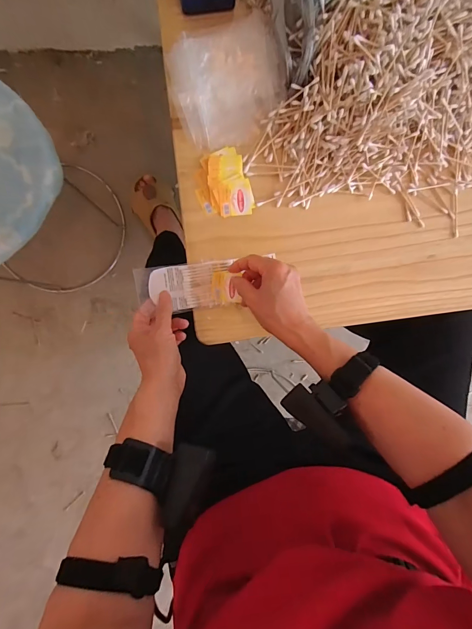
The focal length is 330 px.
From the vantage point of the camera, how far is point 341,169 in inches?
17.61

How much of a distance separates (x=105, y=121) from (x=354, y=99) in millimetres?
735

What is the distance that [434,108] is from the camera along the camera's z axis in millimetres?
424

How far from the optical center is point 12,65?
2.656ft

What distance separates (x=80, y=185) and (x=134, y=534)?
0.839 m

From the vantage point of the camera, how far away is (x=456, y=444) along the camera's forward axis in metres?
0.265

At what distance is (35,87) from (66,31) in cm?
15.0

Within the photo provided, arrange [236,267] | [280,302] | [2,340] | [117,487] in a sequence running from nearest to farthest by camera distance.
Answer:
[117,487]
[280,302]
[236,267]
[2,340]

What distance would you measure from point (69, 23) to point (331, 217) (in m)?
0.828

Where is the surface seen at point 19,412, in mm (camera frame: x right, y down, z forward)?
(-568, 257, 880)

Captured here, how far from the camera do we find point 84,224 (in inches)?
33.63

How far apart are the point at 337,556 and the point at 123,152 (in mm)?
972

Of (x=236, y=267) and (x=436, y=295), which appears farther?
(x=436, y=295)

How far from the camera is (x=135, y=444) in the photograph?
1.038 ft

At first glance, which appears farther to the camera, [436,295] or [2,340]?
[2,340]

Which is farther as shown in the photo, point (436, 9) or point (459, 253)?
point (459, 253)

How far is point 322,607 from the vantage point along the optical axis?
22.1cm

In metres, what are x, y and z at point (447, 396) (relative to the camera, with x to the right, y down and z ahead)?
(0.319, 0.123, 0.502)

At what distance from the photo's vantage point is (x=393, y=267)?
47.2cm

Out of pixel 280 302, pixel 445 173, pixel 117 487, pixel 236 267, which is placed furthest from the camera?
pixel 445 173

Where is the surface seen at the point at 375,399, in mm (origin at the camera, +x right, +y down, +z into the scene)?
(126, 76, 301)

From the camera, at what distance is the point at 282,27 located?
379 mm

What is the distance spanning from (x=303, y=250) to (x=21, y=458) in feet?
3.049
